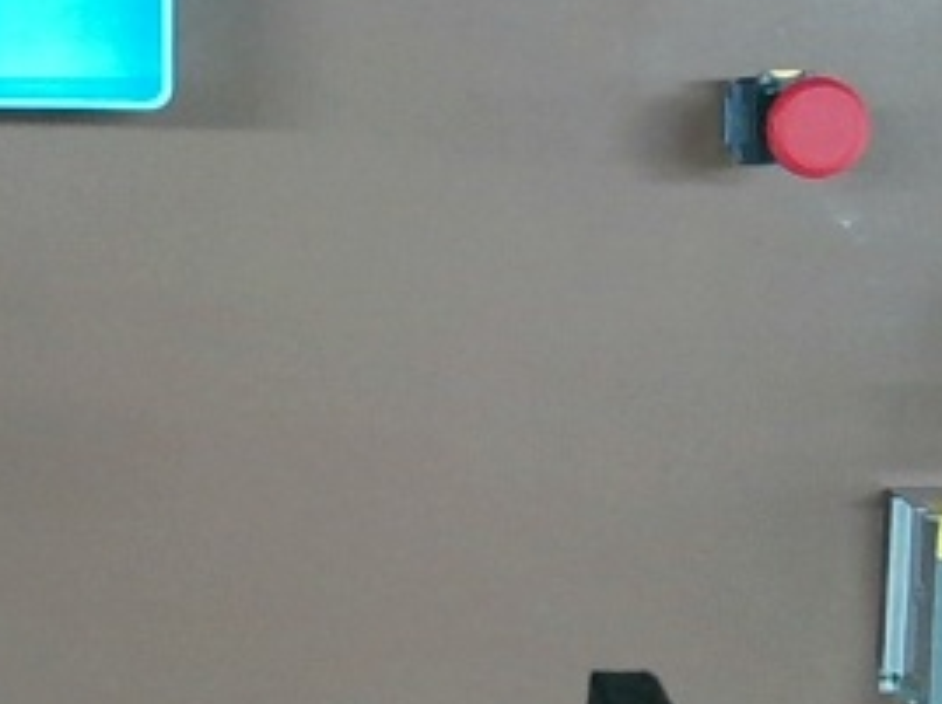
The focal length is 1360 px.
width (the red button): 1.5 in
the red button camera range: 20.2 in
